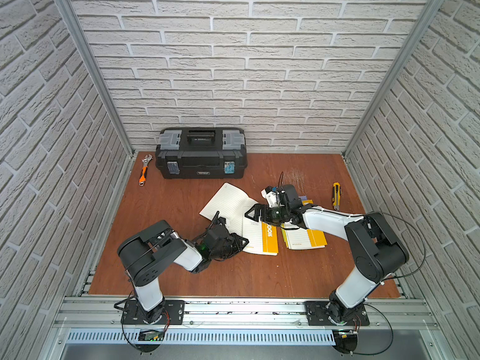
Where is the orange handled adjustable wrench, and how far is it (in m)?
(143, 176), 1.109 m
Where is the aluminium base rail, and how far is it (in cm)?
(213, 329), 73.1 cm
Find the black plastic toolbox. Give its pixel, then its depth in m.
(181, 152), 0.980 m
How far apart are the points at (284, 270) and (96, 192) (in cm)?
82.2
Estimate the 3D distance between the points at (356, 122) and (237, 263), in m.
0.892
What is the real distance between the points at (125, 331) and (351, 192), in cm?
105.9
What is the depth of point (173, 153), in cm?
98.1
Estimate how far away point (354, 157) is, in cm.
121.3
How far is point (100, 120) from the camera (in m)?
0.987
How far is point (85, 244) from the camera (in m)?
0.894
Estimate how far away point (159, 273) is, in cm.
49.5
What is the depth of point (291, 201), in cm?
76.0
